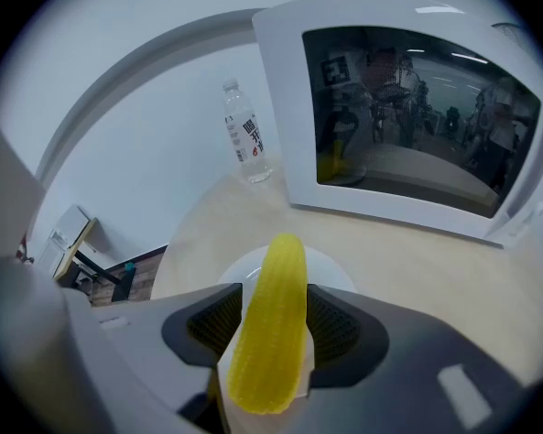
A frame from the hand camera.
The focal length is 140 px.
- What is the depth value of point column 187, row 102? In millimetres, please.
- 619 millimetres.
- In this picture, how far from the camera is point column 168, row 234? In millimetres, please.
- 1159 millimetres.
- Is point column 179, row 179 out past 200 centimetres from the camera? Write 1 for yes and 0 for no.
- 0
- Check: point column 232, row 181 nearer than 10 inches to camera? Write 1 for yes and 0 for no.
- 0
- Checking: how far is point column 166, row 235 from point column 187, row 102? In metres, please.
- 1.150 metres.
